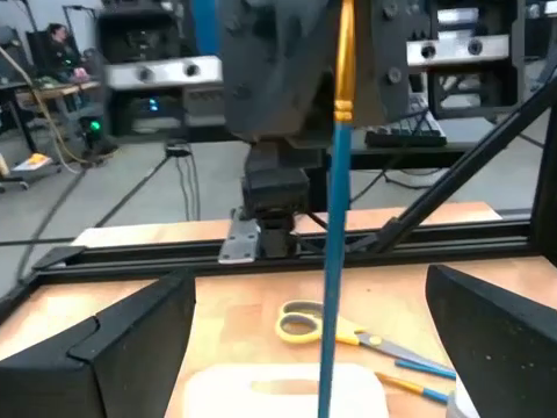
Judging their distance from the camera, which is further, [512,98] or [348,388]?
[348,388]

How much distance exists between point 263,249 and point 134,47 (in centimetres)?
39.8

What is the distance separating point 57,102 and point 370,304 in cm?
473.7

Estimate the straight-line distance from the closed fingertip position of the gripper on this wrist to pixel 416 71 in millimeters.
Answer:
117

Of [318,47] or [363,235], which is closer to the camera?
[318,47]

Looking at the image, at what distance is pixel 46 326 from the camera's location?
1.543 ft

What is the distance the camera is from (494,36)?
0.545ft

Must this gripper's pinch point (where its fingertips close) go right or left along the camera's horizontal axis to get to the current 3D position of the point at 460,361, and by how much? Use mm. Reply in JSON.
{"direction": "right", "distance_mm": 36}

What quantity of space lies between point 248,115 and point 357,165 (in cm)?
69.8

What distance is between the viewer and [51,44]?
442.2 cm

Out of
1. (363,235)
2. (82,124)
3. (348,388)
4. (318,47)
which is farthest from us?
(82,124)

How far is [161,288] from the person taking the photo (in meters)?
0.09

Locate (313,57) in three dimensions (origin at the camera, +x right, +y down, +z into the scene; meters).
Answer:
(0.010, -0.045, 0.112)

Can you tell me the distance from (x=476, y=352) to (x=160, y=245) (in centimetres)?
56.6

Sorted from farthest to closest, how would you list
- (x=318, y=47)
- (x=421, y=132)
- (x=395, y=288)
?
1. (x=421, y=132)
2. (x=395, y=288)
3. (x=318, y=47)

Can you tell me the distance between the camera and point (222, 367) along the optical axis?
0.935 ft

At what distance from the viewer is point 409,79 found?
161 mm

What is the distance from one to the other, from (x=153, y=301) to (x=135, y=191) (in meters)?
3.38

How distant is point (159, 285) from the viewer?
0.09 metres

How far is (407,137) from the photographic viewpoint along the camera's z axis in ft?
2.48

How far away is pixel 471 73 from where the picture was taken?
17.6 cm

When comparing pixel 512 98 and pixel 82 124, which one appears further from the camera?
pixel 82 124

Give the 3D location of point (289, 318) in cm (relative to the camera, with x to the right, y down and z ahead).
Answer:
(1.3, 12.9, 44.0)

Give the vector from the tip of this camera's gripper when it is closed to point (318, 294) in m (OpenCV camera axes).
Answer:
(0.043, 0.089, 0.372)

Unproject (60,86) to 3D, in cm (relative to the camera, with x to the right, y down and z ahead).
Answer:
(-244.7, -137.6, 417.3)

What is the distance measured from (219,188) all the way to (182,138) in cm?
292.5

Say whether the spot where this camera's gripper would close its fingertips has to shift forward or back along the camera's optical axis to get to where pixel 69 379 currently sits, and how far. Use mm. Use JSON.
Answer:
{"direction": "back", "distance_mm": 57}
